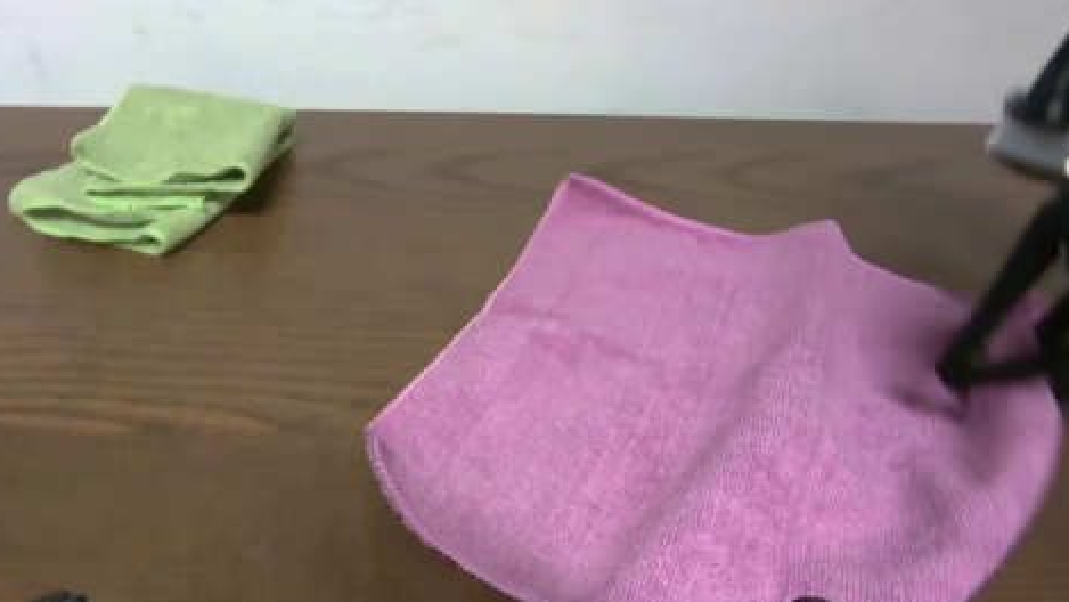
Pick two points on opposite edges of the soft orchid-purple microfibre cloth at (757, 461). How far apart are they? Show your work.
Real span ≈ 24.4 cm
Edges: (489, 301), (972, 590)
Span in the image = √((972 − 489)² + (590 − 301)²) = 563 px
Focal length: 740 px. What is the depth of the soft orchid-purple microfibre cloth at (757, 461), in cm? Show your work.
Distance from the camera = focal length × real span / span in the image = 740 × 24.4 / 563 = 32.1 cm
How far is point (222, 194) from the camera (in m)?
0.44
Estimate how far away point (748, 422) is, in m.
0.34
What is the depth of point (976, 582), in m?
0.28
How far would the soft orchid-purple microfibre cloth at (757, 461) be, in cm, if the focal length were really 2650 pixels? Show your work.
Distance from the camera = focal length × real span / span in the image = 2650 × 24.4 / 563 = 114.8 cm
